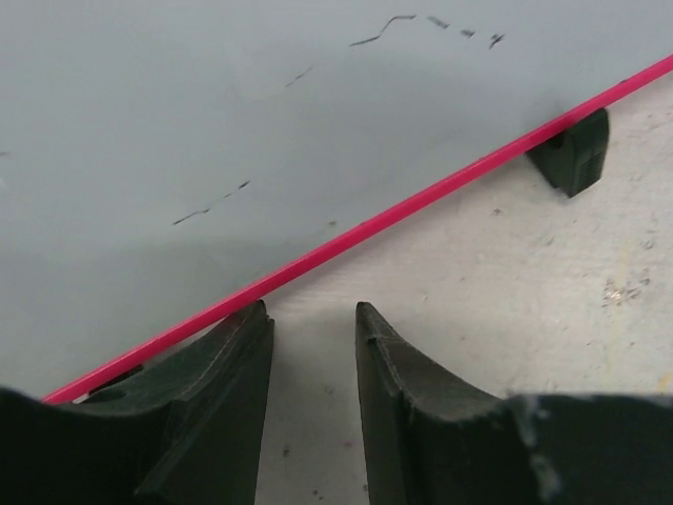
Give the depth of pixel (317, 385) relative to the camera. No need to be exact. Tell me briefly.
I'd say 0.15m.
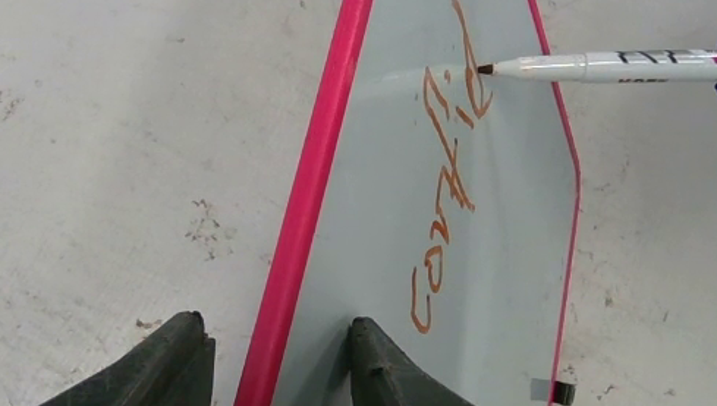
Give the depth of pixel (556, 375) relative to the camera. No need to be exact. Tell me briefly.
I'd say 0.39m.
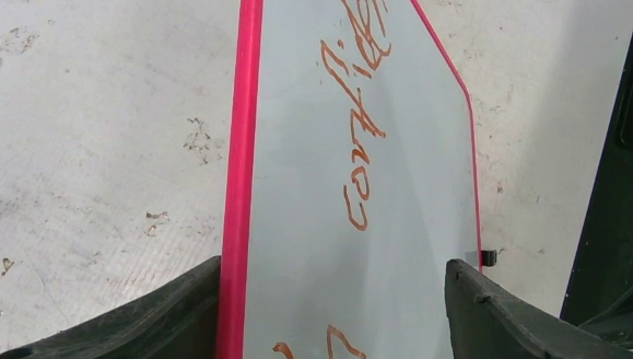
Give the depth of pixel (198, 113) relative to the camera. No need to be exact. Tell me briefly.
I'd say 0.38m.
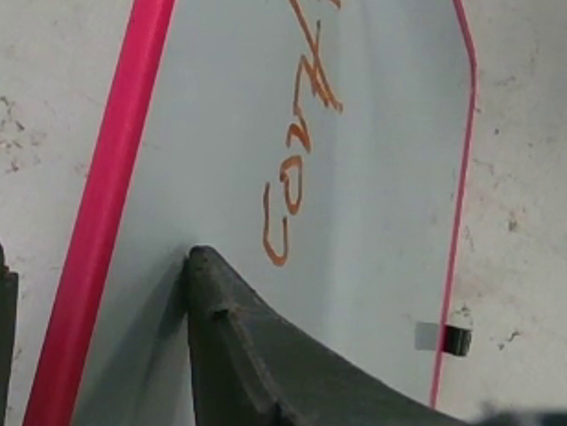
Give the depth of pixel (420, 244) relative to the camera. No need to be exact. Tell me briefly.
I'd say 0.33m.
